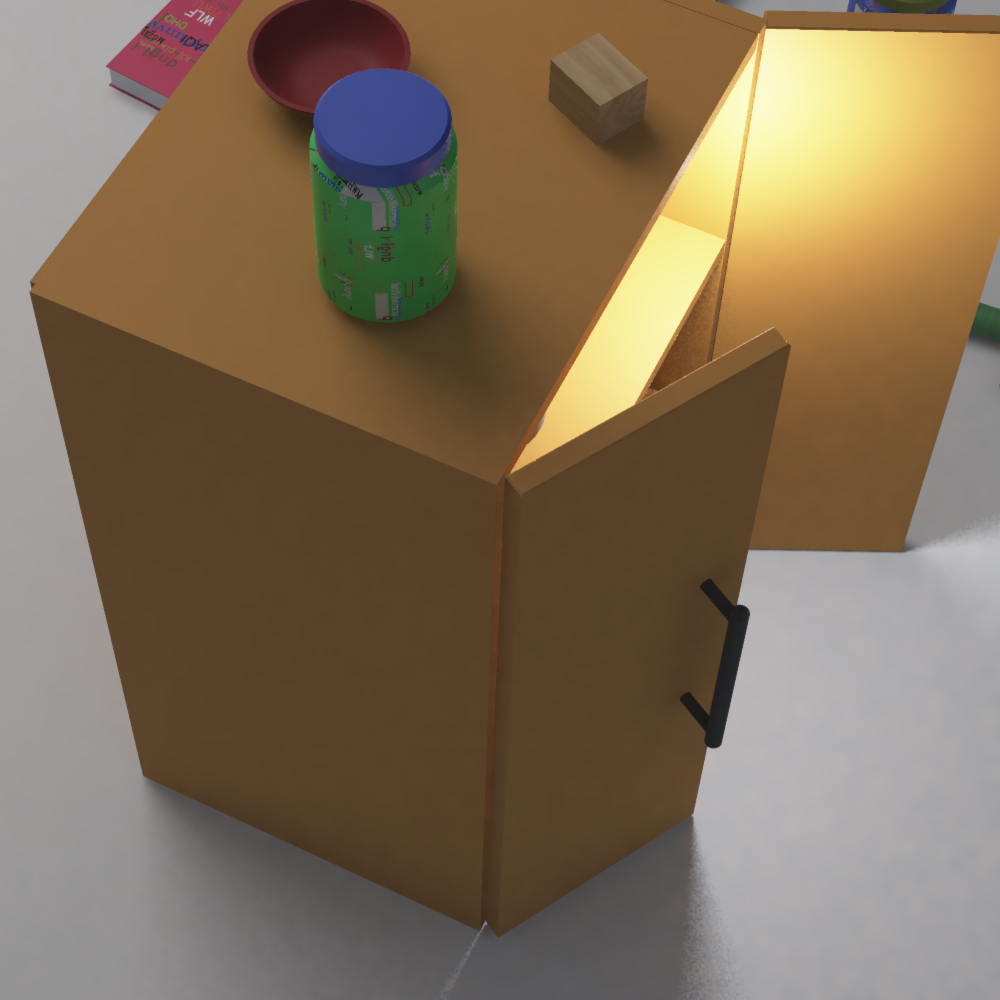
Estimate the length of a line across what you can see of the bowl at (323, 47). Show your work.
Real size ≈ 8.4 cm
Edges: (256, 82), (391, 14)
Size in pixels = √((391 - 256)² + (82 - 14)²) = 151 px
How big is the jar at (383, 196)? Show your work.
Real size ≈ 12.6 cm
Edges: (383, 68), (383, 321)
Size in pixels = 321 - 68 = 253 px
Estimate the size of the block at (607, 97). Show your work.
Real size ≈ 5.2 cm
Edges: (561, 54), (634, 123)
Size in pixels = √((634 - 561)² + (123 - 54)²) = 100 px
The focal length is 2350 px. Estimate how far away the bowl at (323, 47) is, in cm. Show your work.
Distance from the camera = focal length × real size / size in pixels = 2350 × 8.4 / 151 = 130.7 cm
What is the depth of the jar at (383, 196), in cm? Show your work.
Distance from the camera = focal length × real size / size in pixels = 2350 × 12.6 / 253 = 117.0 cm
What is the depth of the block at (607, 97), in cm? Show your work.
Distance from the camera = focal length × real size / size in pixels = 2350 × 5.2 / 100 = 122.2 cm
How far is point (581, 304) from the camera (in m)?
1.166
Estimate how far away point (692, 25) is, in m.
1.272
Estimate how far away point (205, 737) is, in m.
1.506
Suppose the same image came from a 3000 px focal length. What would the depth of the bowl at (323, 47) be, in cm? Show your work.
Distance from the camera = focal length × real size / size in pixels = 3000 × 8.4 / 151 = 166.9 cm
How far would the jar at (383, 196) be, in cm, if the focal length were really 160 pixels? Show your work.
Distance from the camera = focal length × real size / size in pixels = 160 × 12.6 / 253 = 8.0 cm
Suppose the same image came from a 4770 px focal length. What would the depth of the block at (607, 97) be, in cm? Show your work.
Distance from the camera = focal length × real size / size in pixels = 4770 × 5.2 / 100 = 248.0 cm
